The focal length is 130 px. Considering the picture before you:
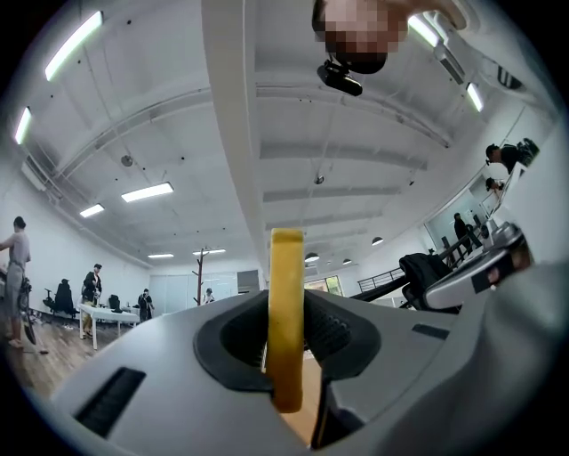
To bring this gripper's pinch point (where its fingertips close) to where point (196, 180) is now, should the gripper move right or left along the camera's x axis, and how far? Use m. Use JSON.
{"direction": "left", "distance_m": 2.019}

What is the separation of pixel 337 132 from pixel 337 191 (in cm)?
197.8

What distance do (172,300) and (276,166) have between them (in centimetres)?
621.1

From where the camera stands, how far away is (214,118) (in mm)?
1718

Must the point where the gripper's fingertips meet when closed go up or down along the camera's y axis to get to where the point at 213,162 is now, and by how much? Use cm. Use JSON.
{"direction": "up", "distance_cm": 137.3}

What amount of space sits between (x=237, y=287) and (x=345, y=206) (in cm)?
523.7

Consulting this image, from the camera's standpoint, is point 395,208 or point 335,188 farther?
point 395,208

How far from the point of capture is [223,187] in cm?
309.7

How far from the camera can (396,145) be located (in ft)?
8.530

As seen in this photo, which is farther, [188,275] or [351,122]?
[188,275]

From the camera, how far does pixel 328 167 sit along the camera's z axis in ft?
9.980

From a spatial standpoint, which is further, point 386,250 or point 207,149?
point 386,250

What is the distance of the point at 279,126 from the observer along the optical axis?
6.856 feet

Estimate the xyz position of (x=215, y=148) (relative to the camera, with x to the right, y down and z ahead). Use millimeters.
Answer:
(-1301, -1493, 2210)

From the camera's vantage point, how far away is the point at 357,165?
125.71 inches

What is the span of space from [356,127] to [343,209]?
3107mm

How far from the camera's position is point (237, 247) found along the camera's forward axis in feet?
18.987

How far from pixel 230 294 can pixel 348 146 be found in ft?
19.964

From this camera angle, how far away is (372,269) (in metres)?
6.852

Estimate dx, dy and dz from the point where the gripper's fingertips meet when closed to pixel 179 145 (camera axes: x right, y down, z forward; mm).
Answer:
(-1969, -1568, 1815)

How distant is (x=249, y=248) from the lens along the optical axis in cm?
588.6

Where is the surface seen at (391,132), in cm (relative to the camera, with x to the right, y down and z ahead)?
(254.6, -221.0, 226.2)

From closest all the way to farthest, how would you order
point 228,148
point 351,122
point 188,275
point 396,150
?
point 228,148, point 351,122, point 396,150, point 188,275

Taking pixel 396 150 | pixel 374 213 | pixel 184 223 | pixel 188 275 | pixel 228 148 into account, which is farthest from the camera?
pixel 374 213

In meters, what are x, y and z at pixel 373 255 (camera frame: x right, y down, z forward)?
(5.366, 1.732, 7.015)

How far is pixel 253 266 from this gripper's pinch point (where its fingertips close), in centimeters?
579.4

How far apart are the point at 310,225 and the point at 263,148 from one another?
3465 millimetres
